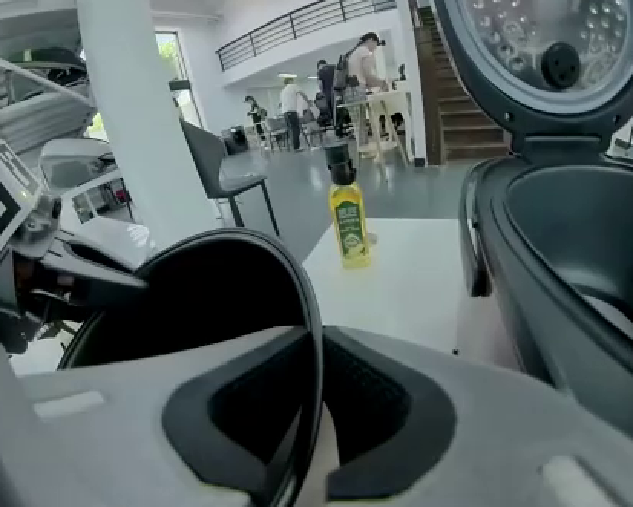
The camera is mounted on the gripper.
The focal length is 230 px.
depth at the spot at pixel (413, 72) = 1.56 m
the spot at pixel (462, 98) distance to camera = 2.04 m
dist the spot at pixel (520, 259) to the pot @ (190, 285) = 0.22 m
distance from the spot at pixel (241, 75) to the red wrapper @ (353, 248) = red wrapper not found
